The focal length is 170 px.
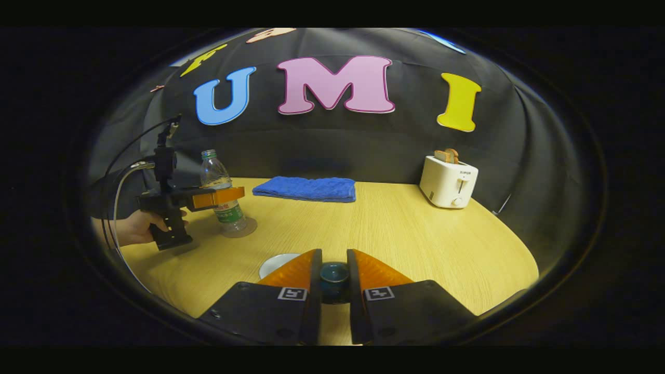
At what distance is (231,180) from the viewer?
0.704 metres

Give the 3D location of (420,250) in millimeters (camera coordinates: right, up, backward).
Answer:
(177, -104, -289)

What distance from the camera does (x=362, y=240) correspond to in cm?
33.3

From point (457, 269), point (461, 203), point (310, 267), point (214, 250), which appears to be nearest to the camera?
point (310, 267)

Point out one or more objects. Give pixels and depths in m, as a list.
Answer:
- desk (395, 229): 0.363 m
- teacup lid (334, 276): 0.113 m
- white toaster (448, 182): 0.395 m
- folded blue towel (306, 188): 0.553 m
- coaster (244, 230): 0.356 m

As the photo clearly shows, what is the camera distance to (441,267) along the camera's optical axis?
9.40 inches

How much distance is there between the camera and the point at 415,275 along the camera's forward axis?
0.763ft

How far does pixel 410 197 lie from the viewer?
1.731 feet

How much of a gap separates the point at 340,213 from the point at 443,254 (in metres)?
0.271

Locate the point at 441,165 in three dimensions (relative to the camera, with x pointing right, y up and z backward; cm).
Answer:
(32.4, 12.4, -40.7)

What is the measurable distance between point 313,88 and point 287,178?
1.262ft

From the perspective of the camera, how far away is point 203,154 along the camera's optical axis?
261mm

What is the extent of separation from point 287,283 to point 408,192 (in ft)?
1.889

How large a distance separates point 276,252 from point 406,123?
559mm

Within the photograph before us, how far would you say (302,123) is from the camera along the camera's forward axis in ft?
1.708

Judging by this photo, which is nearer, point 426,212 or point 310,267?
point 310,267

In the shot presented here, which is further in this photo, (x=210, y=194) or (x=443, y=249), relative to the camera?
(x=443, y=249)

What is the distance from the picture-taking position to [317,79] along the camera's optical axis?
399 millimetres
